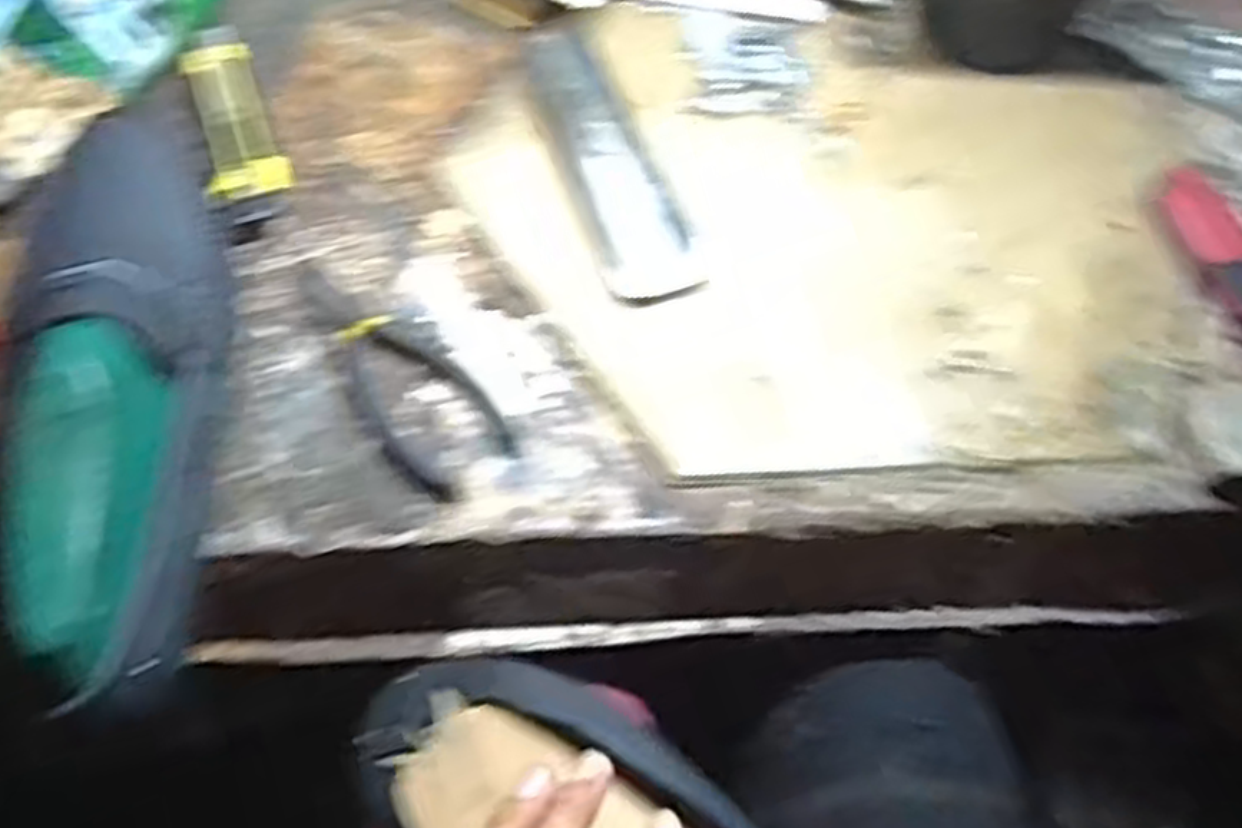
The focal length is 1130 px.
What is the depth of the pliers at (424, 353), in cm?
56.9
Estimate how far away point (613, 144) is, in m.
0.650
